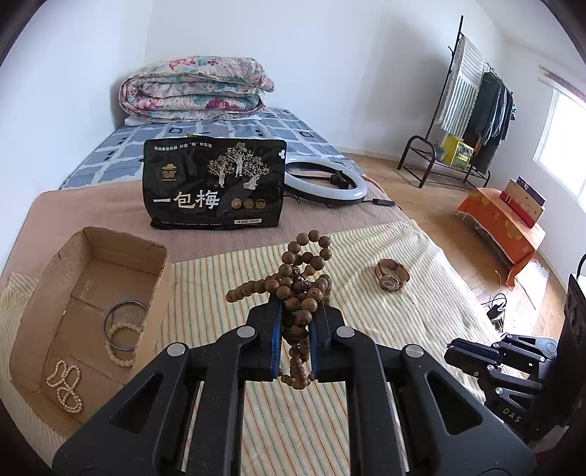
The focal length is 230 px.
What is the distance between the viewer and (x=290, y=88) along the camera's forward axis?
1369mm

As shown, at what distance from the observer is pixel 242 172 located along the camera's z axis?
1.141 ft

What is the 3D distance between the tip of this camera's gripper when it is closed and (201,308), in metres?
0.181

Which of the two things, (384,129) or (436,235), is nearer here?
(436,235)

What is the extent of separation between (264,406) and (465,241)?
1.560m

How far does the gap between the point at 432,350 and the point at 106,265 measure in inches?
19.96

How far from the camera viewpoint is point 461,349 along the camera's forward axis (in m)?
0.138

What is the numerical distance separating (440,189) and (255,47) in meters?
1.983

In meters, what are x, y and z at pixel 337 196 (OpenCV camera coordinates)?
(0.094, -0.075, 0.477)

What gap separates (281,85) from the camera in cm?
133.8

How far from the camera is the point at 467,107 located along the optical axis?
4.468 feet

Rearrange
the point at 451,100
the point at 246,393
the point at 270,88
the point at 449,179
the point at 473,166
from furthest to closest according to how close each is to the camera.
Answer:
1. the point at 449,179
2. the point at 473,166
3. the point at 451,100
4. the point at 270,88
5. the point at 246,393

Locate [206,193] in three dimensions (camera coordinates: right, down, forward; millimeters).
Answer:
(-141, -61, 343)

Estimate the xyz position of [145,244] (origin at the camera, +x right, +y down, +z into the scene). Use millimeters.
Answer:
(-186, 18, 240)

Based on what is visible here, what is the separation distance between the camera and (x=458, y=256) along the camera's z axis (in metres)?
1.046

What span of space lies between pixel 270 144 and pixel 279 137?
0.579 metres

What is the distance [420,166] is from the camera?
208.2 centimetres

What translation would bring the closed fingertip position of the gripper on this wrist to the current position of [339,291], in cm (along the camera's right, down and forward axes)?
(6.8, 5.4, 18.9)

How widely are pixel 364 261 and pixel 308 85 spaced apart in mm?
1501

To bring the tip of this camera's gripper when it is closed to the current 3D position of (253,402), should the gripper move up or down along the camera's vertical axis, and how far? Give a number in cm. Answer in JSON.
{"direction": "down", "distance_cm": 14.4}

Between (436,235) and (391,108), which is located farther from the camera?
(391,108)

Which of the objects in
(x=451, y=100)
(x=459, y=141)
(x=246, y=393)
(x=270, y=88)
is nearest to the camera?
(x=246, y=393)

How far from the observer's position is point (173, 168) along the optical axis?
12.17 inches

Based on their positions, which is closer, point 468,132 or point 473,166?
point 468,132

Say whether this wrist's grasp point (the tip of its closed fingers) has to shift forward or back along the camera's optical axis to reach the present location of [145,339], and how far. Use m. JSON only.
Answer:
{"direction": "forward", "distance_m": 0.035}

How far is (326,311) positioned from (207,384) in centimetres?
5.7

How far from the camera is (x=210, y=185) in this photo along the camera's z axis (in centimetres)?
34.2
